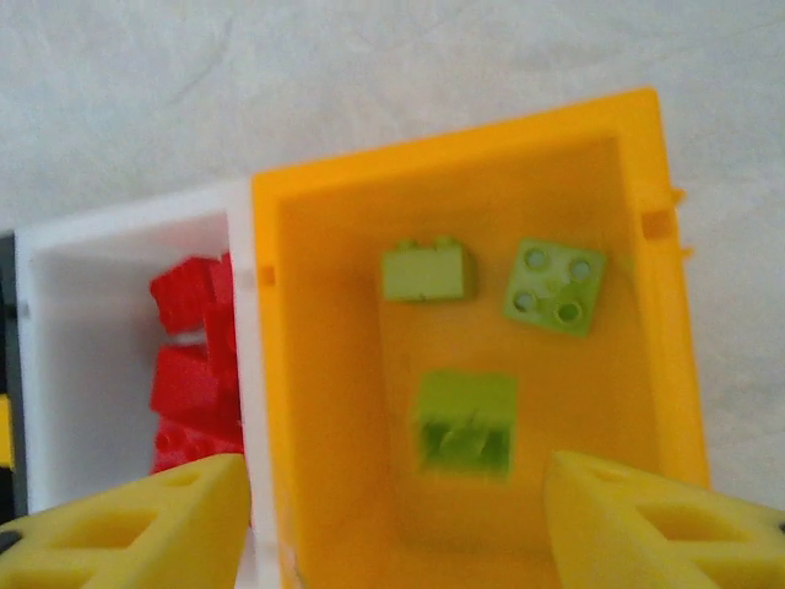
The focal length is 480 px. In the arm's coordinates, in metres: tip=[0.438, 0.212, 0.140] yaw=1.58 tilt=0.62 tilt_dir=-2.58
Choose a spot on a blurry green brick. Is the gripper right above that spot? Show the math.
Blurry green brick: pixel (465, 423)
Going straight down, the gripper lands at: (480, 403)
Offset right in the picture: about -0.004 m
Offset up in the picture: about -0.006 m
Picture right, in the arm's axes = (cos(yaw), sin(yaw)) = (cos(1.58), sin(1.58)) = (-0.009, 1.000)
Picture up, in the arm's axes = (-sin(yaw), cos(yaw)) = (-1.000, -0.009)
Move = offset right * picture right + offset up * picture up = -0.004 * (-0.009, 1.000) + (-0.006) * (-1.000, -0.009) = (0.006, -0.004) m
Goal = tip + move = (0.438, 0.212) + (0.006, -0.004) = (0.444, 0.208) m
Distance to move = sqrt(0.006^2 + (-0.004)^2) = 0.007 m
Lined up (within 0.02 m)? 0.007 < 0.02, so yes
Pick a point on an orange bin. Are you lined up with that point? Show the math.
Orange bin: pixel (681, 345)
Going straight down, the gripper lands at: (480, 403)
Offset right in the picture: about 0.057 m
Offset up in the picture: about 0.024 m
Picture right, in the arm's axes = (cos(yaw), sin(yaw)) = (cos(1.58), sin(1.58)) = (-0.009, 1.000)
Picture up, in the arm's axes = (-sin(yaw), cos(yaw)) = (-1.000, -0.009)
Move = offset right * picture right + offset up * picture up = 0.057 * (-0.009, 1.000) + 0.024 * (-1.000, -0.009) = (-0.025, 0.057) m
Goal = tip + move = (0.438, 0.212) + (-0.025, 0.057) = (0.413, 0.269) m
Distance to move = sqrt((-0.025)^2 + 0.057^2) = 0.062 m
Lined up (within 0.02 m)? 0.062 >= 0.02, so no
